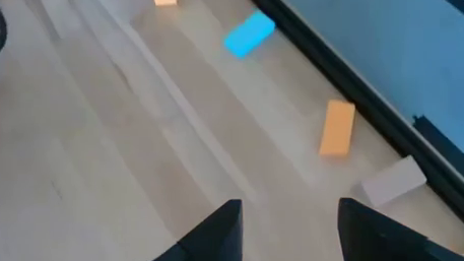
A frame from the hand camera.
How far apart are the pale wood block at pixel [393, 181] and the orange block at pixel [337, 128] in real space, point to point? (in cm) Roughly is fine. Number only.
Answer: 8
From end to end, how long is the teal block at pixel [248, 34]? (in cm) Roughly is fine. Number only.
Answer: 7
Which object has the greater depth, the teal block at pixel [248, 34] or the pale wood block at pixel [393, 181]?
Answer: teal block
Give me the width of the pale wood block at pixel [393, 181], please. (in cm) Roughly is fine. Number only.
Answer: 3
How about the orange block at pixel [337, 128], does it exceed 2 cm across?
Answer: Yes.
